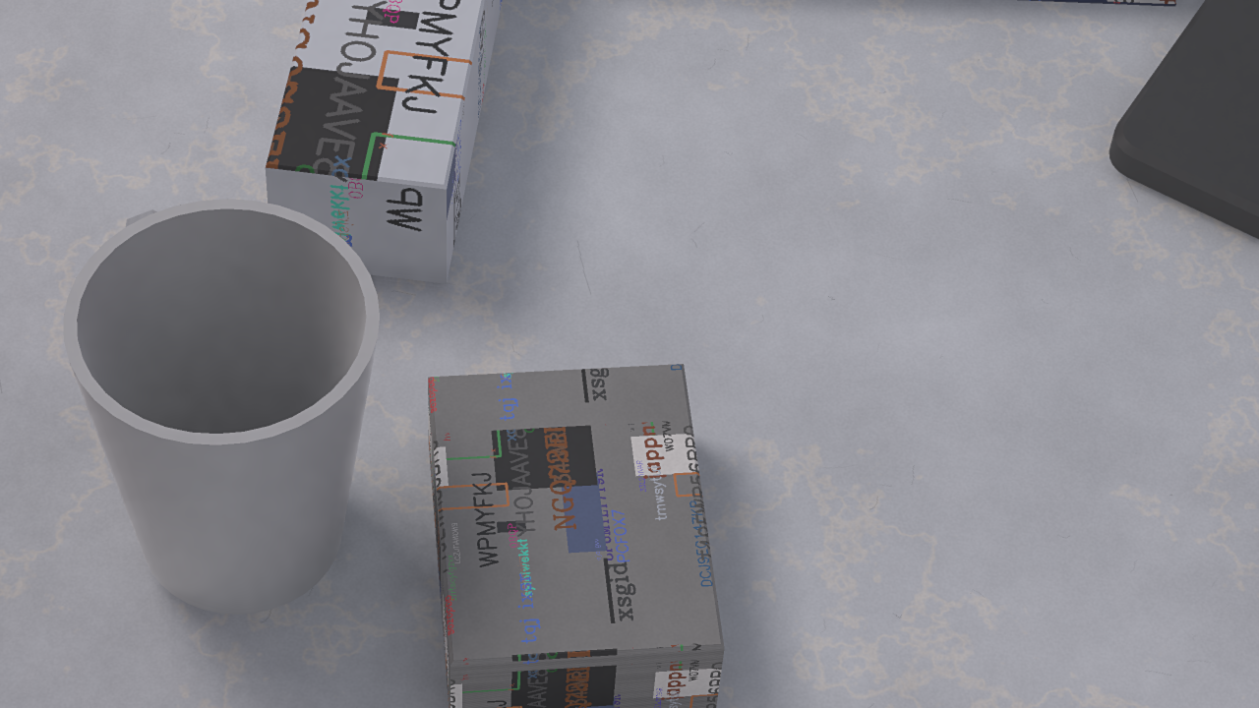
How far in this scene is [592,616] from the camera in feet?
2.259

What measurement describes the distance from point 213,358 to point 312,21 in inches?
4.38

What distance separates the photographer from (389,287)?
78.2 cm

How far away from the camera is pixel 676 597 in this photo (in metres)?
0.693

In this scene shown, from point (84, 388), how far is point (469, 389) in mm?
108

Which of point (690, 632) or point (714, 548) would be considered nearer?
point (690, 632)

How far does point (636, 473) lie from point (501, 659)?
6.1cm

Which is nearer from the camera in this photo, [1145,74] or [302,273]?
[302,273]

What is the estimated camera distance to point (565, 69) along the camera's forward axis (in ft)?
2.731

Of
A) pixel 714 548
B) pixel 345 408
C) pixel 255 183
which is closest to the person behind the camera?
pixel 345 408

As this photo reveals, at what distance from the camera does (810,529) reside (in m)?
0.741

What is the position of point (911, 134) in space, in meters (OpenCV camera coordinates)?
(0.077, -0.060, 0.824)

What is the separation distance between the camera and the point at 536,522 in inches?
27.70

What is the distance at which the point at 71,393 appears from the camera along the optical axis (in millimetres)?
755

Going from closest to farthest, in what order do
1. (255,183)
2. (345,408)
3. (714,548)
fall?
(345,408), (714,548), (255,183)

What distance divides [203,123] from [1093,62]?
249 millimetres

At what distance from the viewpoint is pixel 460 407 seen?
2.373ft

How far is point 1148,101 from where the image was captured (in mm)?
819

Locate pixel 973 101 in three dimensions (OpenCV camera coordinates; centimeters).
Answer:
(9.5, -7.0, 83.2)

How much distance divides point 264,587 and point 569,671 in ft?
0.255

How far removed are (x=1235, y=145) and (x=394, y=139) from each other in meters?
0.229

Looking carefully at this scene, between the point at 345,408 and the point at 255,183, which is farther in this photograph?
the point at 255,183

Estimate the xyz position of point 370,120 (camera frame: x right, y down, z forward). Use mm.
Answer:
(-66, -60, 764)
